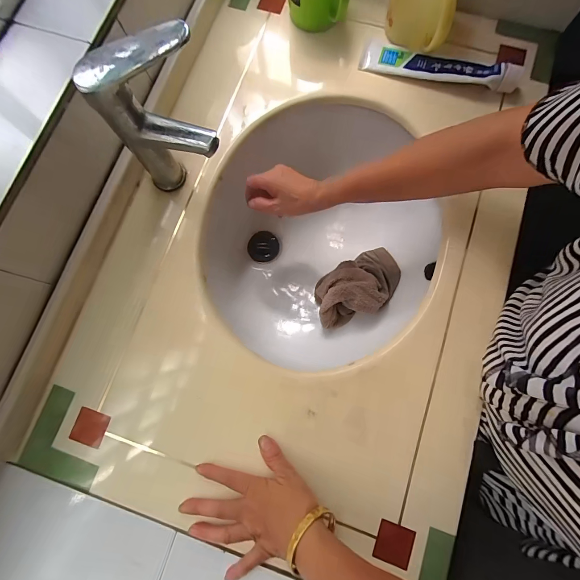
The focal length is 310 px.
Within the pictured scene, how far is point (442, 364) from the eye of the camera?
1.244ft

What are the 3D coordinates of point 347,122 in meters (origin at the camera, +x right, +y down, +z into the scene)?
(0.091, -0.262, 0.480)

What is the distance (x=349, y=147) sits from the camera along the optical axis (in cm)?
51.2

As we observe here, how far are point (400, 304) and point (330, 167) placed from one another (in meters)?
0.27

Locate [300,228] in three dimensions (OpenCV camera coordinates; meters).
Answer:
(0.020, -0.120, 0.600)

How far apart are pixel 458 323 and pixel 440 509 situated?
0.705 feet

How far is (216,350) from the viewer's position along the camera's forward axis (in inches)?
15.15

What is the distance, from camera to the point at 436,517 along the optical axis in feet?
1.12

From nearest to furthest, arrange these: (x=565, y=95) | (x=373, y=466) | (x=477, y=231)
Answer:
(x=565, y=95) → (x=373, y=466) → (x=477, y=231)

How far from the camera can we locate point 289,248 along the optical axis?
1.971 ft

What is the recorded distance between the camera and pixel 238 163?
1.860 ft

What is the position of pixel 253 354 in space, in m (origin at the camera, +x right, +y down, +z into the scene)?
(-0.046, 0.081, 0.384)

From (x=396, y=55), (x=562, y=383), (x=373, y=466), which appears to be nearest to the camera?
(x=562, y=383)

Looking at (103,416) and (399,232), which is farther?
(399,232)

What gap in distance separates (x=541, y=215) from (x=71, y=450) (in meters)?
0.61

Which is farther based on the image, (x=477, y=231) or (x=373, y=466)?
(x=477, y=231)

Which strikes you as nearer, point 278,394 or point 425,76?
point 278,394

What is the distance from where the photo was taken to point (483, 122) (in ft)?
1.02

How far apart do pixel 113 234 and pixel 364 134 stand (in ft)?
1.33

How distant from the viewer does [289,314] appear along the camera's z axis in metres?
0.54

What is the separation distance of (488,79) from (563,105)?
0.26 metres

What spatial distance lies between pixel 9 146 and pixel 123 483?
432mm

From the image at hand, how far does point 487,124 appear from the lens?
0.999 feet
